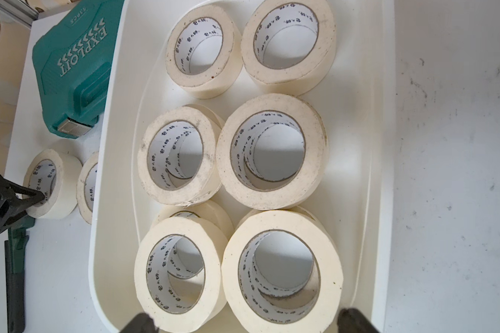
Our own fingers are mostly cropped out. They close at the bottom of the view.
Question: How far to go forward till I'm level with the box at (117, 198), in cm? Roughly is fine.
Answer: Approx. 24 centimeters.

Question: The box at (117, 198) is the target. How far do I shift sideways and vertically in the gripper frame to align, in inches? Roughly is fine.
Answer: Go 7 inches to the left and 3 inches down.

